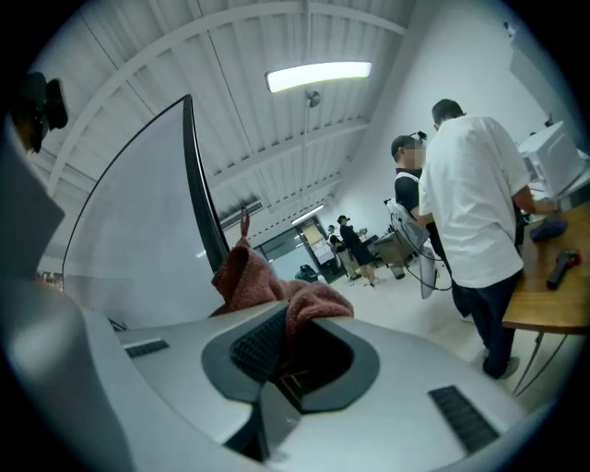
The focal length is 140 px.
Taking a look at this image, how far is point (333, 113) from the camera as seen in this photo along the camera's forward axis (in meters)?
1.74

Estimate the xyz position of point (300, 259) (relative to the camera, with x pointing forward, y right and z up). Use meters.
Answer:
(4.865, 0.240, -0.876)

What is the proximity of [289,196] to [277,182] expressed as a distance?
2.777 feet

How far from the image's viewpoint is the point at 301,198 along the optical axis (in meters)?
3.63

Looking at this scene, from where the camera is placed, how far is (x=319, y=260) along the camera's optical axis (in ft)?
15.58

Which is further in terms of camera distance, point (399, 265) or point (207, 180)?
point (399, 265)

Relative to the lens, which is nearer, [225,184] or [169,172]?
[169,172]

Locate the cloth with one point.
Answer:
(268, 282)

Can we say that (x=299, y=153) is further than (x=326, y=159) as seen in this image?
No

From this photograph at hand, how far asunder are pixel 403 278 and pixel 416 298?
2.462ft

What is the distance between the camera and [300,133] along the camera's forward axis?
6.217 ft

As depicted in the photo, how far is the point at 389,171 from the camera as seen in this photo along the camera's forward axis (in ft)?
7.30

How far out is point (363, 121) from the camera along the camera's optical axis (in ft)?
6.51

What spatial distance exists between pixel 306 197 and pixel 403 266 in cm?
282.7

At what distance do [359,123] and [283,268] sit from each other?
179.56 inches

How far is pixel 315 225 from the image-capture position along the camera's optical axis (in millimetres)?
4933

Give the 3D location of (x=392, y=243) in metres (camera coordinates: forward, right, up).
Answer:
(2.533, 2.054, -0.188)

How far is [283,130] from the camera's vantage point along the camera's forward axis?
170.9 centimetres
